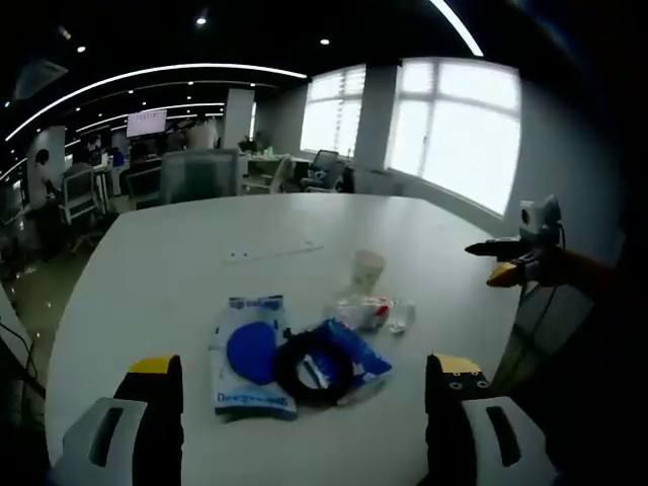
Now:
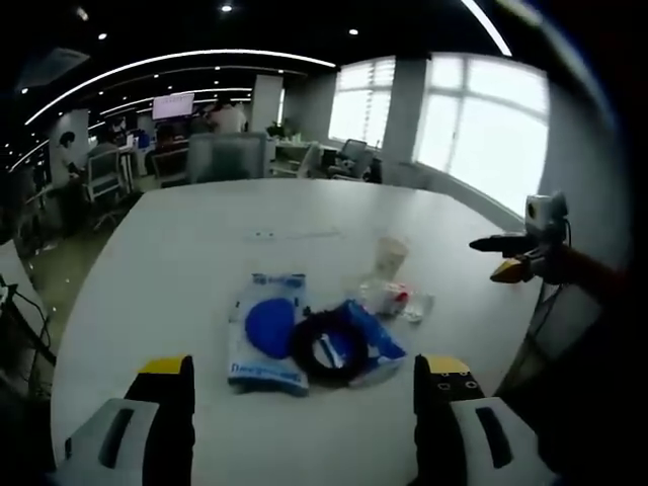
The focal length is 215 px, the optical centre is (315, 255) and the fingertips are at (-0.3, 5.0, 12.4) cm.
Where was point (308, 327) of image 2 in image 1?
[290, 349]
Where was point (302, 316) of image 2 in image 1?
[283, 338]
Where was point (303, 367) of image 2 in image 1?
[289, 390]
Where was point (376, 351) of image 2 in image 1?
[360, 368]
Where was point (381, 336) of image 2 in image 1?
[364, 352]
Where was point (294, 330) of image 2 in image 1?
[276, 354]
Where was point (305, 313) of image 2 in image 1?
[286, 335]
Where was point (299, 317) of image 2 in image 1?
[280, 340]
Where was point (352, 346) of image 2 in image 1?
[336, 365]
